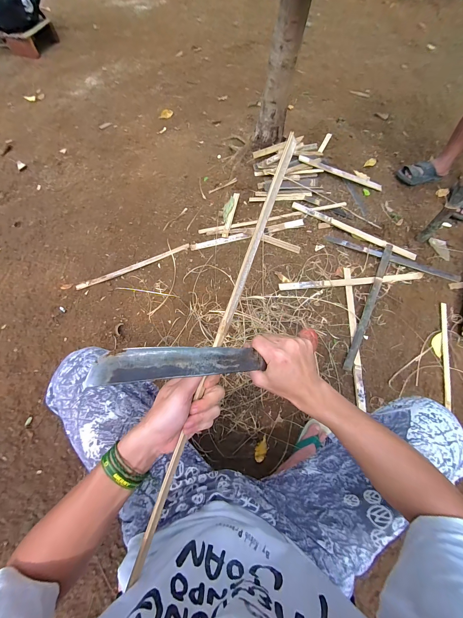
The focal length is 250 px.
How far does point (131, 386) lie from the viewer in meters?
0.465

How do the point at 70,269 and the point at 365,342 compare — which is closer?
the point at 365,342

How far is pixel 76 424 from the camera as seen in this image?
0.413 meters

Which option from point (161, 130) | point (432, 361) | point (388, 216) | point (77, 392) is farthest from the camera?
point (161, 130)

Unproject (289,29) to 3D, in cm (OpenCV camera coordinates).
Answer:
(18.9, -90.8, 79.7)

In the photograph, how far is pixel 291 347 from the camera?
342 millimetres

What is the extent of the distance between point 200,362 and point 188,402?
0.051 metres

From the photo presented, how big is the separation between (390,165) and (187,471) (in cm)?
173.5

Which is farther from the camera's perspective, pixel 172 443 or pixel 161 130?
pixel 161 130

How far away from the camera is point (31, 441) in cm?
74.8

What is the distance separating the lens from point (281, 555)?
1.213ft

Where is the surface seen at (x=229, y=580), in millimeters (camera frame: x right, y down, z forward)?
(-3, 347, 314)

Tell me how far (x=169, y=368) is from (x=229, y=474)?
1.218 ft

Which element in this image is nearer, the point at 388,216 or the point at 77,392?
the point at 77,392

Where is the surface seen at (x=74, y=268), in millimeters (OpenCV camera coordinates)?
(-654, -168, 1020)

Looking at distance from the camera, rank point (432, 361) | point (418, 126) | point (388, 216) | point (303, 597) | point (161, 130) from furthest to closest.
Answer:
point (418, 126) > point (161, 130) > point (388, 216) > point (432, 361) > point (303, 597)

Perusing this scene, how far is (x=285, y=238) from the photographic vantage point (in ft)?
3.409

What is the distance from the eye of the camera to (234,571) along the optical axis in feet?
1.083

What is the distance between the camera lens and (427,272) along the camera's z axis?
105.9 cm

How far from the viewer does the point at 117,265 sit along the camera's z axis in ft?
3.396

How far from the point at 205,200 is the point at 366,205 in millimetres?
786

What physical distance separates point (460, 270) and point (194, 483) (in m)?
1.345

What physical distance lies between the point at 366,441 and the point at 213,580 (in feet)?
0.860
